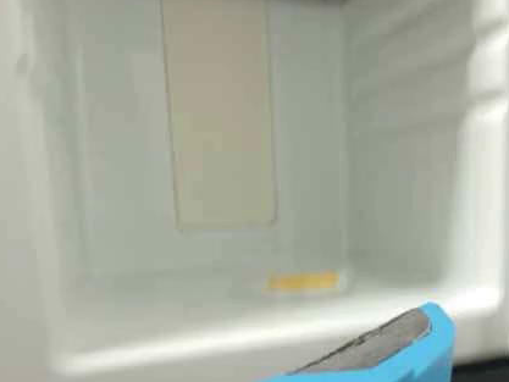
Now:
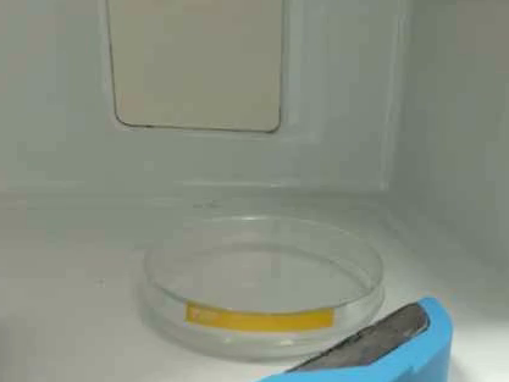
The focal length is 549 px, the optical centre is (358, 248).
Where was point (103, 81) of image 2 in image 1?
[168, 203]
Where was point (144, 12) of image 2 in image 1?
[192, 162]
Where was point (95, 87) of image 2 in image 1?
[164, 207]
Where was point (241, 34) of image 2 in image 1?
[248, 167]
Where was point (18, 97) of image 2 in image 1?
[118, 218]
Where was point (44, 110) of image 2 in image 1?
[133, 225]
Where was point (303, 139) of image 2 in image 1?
[291, 225]
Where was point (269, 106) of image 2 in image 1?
[268, 207]
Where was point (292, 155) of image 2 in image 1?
[285, 236]
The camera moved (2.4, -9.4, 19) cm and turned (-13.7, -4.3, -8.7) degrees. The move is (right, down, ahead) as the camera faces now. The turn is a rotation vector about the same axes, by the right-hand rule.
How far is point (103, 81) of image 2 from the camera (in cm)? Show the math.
Match in image 1: (168, 203)
Lens distortion: small
With the camera's turn undone = (168, 203) rotated by (13.7, 4.3, 8.7) degrees = (223, 42)
Disparity in x = 223 - 103 = 120 px
Pixels from centre = 223 - 358 = -135 px
Depth = (focal length · move right - pixels from centre · move ahead) / disparity = (549 · 2.4 - (-135) · 19) / 120 = (1317.6 - (-2565)) / 120 = 3882.6 / 120 = 32.4 cm
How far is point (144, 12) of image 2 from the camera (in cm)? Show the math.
Match in image 1: (192, 162)
Lens distortion: small
With the camera's turn undone = (192, 162) rotated by (13.7, 4.3, 8.7) degrees = (251, 0)
Disparity in x = 251 - 144 = 107 px
Pixels from centre = 251 - 358 = -107 px
Depth = (focal length · move right - pixels from centre · move ahead) / disparity = (549 · 2.4 - (-107) · 19) / 107 = (1317.6 - (-2033)) / 107 = 3350.6 / 107 = 31.3 cm
